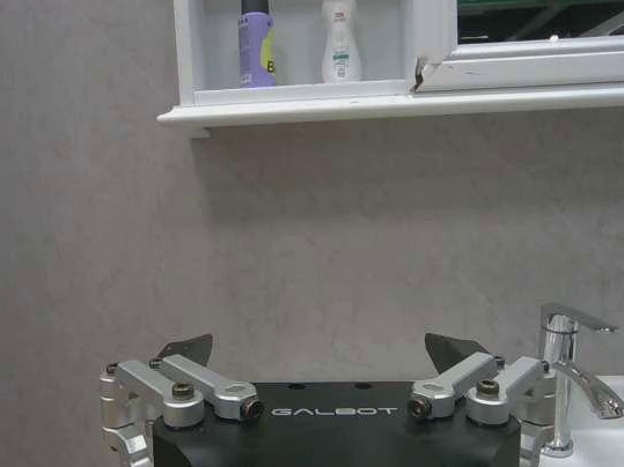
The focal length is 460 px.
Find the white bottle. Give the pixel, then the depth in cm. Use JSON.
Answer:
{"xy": [339, 26], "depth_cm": 56.3}

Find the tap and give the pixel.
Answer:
(569,373)

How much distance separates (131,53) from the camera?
0.644 metres

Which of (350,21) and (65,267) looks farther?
(65,267)

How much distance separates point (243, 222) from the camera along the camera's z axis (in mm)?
654

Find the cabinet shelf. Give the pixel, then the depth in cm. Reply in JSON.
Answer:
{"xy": [306, 105], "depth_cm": 51.8}

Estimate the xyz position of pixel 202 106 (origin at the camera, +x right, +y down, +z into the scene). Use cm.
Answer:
(-13.1, -15.1, 53.9)

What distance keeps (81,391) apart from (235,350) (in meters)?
0.257

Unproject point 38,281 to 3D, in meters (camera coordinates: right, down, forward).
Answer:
(-0.419, 0.074, 0.678)

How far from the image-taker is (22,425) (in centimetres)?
70.2

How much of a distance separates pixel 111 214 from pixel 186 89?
0.820 feet

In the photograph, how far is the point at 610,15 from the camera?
2.120 ft

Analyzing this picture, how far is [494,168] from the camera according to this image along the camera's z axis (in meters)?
0.628

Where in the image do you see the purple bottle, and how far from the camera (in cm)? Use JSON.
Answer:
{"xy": [255, 39], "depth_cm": 55.5}

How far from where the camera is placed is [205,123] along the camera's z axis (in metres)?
0.532

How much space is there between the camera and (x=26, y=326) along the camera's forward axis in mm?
686

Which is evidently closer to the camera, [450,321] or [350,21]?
[350,21]

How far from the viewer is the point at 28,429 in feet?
2.303

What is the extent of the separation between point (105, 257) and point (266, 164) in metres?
0.280

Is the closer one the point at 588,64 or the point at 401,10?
the point at 588,64

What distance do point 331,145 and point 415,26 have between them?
18.4cm
